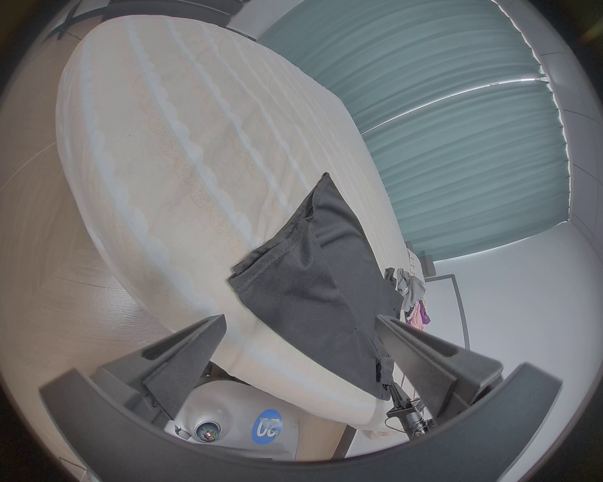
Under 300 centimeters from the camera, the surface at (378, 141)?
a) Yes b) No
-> a
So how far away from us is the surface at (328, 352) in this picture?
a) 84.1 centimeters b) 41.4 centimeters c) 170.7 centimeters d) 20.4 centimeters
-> d
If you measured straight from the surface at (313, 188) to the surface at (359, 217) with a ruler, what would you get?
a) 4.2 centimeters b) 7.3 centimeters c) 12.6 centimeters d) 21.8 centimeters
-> d
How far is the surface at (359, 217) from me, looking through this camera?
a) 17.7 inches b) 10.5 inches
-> a
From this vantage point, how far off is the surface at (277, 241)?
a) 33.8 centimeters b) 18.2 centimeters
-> b
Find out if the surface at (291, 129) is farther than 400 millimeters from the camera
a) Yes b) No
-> b
